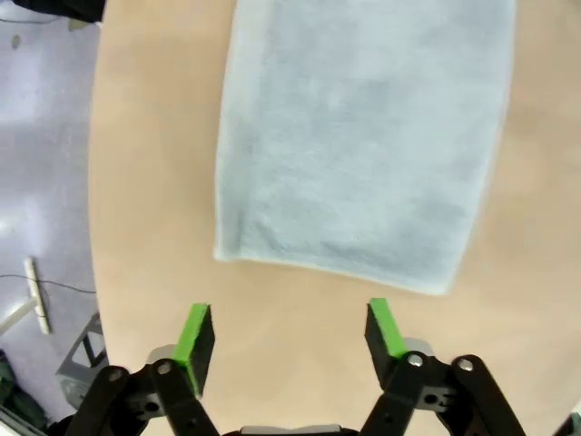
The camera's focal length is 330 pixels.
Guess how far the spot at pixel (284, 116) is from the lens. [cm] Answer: About 20.0 centimeters
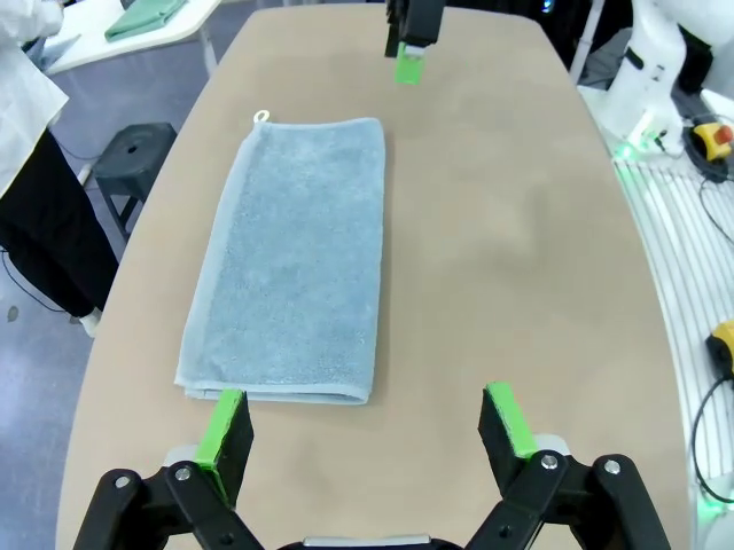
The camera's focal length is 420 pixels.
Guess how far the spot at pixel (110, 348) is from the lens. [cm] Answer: About 35.9 centimeters
